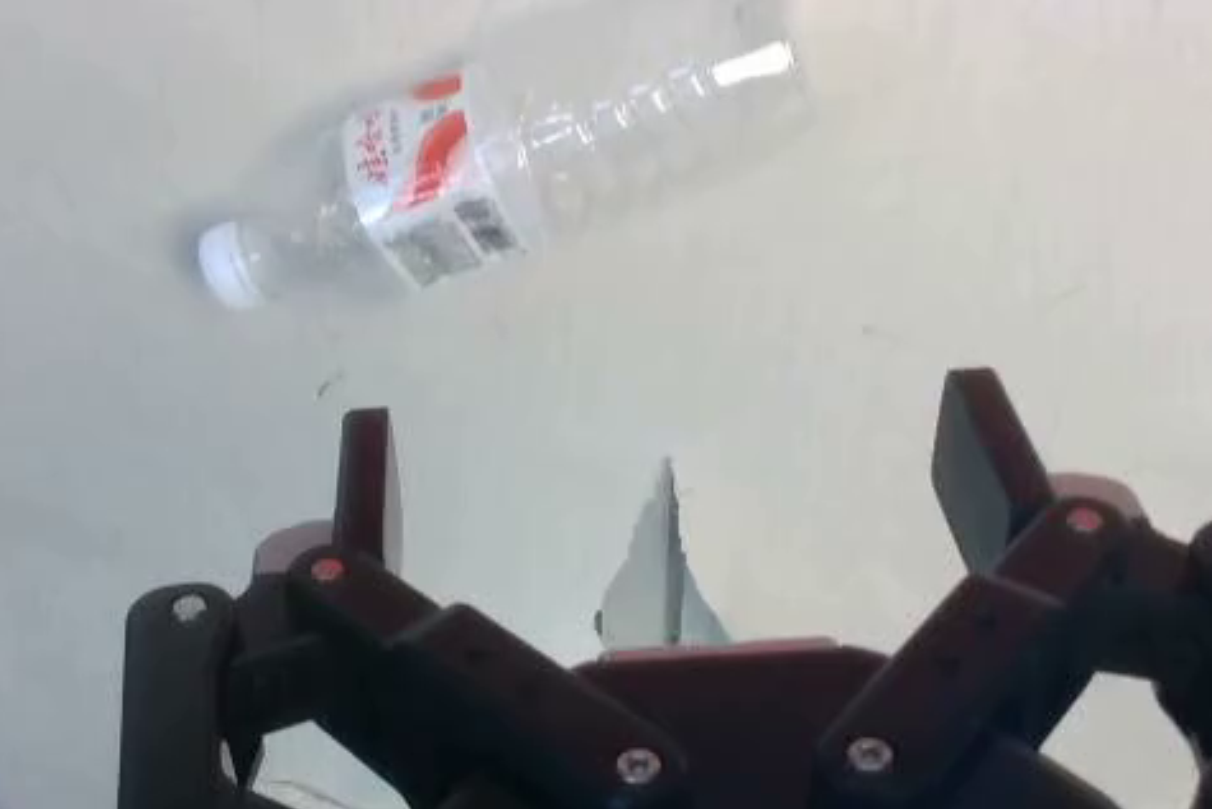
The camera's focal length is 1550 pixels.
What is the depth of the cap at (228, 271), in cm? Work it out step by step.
Real size ≈ 3.1 cm
Opposite edges: (213, 228), (242, 310)
Size in the image = √((242 − 213)² + (310 − 228)²) = 87 px
Depth = focal length × real size / size in the image = 1550 × 3.1 / 87 = 55.2 cm
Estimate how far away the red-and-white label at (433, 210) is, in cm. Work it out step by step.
Real size ≈ 6.0 cm
Opposite edges: (399, 99), (453, 272)
Size in the image = √((453 − 399)² + (272 − 99)²) = 181 px
Depth = focal length × real size / size in the image = 1550 × 6.0 / 181 = 51.4 cm
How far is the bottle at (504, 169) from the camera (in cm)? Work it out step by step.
Real size ≈ 6.6 cm
Opposite edges: (457, 65), (540, 249)
Size in the image = √((540 − 457)² + (249 − 65)²) = 202 px
Depth = focal length × real size / size in the image = 1550 × 6.6 / 202 = 50.6 cm
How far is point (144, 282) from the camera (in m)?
0.621
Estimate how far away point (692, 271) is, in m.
0.620
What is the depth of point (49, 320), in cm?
63.4
